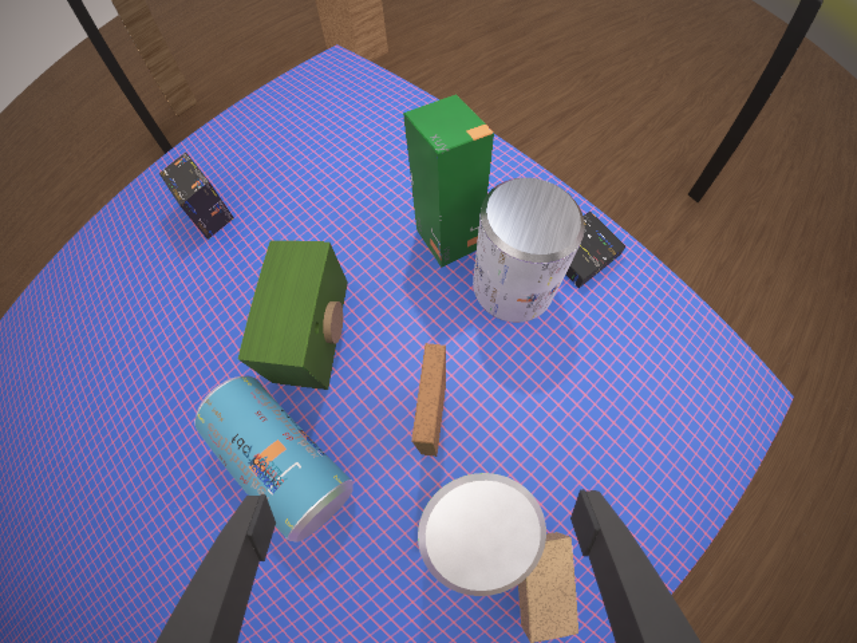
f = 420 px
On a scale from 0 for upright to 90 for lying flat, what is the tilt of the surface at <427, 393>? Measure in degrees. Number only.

90

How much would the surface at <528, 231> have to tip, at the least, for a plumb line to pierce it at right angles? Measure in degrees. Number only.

0

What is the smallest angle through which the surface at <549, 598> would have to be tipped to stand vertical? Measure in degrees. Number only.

90

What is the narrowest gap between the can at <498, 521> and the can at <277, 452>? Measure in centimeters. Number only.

5.7

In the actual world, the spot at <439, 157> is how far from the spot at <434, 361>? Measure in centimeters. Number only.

12.8

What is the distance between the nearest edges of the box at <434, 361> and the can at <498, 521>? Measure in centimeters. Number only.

2.4

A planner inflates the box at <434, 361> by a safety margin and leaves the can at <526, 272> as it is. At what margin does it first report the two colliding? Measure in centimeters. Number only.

7.2

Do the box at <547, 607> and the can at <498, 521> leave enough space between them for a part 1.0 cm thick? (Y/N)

N

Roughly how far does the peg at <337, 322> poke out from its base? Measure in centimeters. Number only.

0.6

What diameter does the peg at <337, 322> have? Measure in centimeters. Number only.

3.5

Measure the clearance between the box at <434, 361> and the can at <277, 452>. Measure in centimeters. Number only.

5.4

